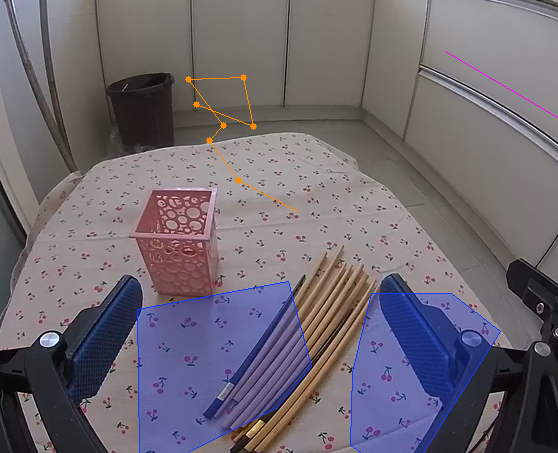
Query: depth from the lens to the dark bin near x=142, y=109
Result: I'd say 86.3 centimetres.
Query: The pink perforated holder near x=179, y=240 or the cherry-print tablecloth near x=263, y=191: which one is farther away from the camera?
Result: The more distant is the cherry-print tablecloth.
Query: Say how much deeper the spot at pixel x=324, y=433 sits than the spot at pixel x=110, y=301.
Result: About 13.3 centimetres further away.
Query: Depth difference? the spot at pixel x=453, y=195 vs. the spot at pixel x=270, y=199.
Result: 44.1 centimetres farther.
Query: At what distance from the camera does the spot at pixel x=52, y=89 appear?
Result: Its depth is about 46.8 centimetres.
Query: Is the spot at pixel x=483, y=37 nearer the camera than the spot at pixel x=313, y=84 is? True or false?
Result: true
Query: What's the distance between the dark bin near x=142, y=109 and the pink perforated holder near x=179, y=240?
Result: Just about 82.3 centimetres.
